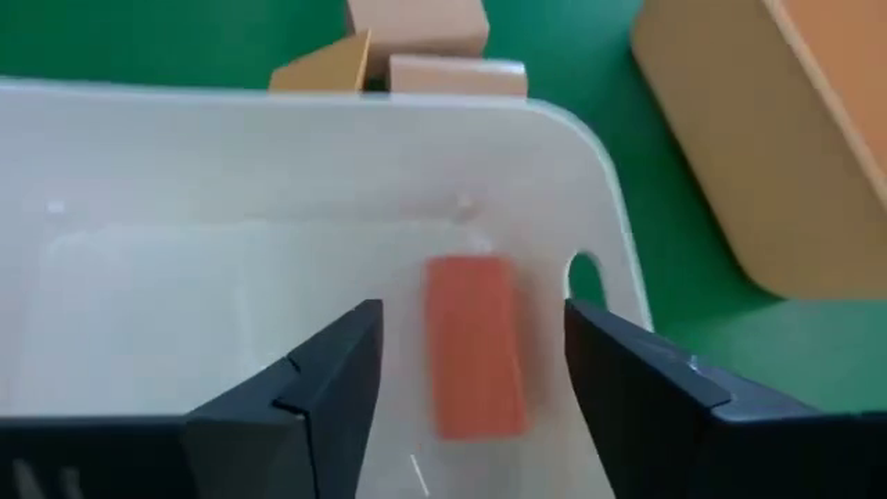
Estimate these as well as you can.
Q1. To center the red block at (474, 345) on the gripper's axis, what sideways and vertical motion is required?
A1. 1 millimeter right and 29 millimeters down

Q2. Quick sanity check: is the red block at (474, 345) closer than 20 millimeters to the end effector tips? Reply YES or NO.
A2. NO

